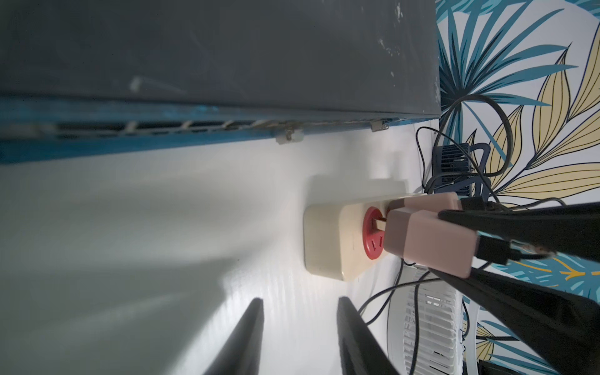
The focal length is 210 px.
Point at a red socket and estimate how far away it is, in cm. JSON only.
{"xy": [371, 238], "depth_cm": 15.2}
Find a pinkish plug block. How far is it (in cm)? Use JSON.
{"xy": [428, 241], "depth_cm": 11.9}
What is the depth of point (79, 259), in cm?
6.5
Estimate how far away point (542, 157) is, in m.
0.483
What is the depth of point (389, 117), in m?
0.166
